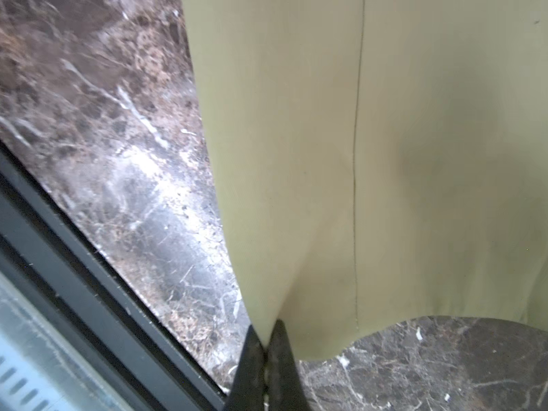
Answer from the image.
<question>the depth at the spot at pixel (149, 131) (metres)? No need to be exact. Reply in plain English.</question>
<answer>0.15 m.</answer>
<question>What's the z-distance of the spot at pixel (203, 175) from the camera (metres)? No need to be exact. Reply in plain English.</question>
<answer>0.16 m from the camera.</answer>
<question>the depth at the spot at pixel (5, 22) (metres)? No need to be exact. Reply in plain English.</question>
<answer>Depth: 0.14 m.</answer>
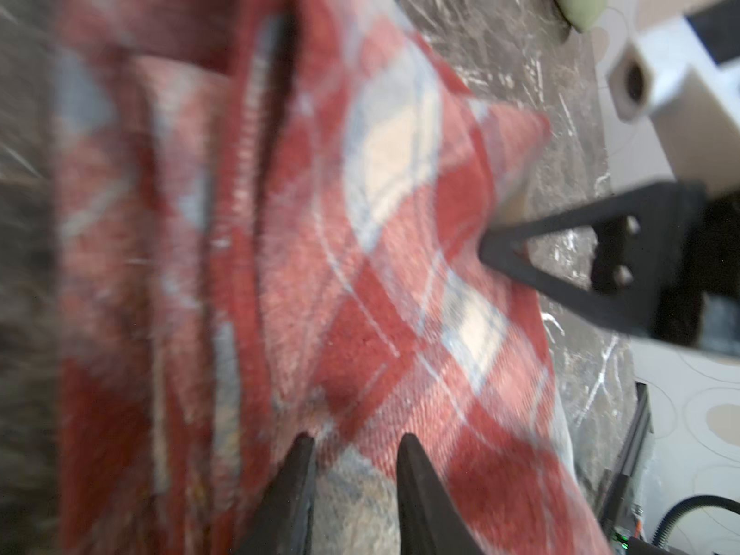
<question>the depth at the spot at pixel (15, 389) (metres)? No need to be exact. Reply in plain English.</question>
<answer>0.06 m.</answer>
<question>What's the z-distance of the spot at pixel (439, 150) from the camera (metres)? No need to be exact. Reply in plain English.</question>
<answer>0.14 m from the camera.</answer>
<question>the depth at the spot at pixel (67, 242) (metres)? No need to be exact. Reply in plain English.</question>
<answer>Depth: 0.07 m.</answer>
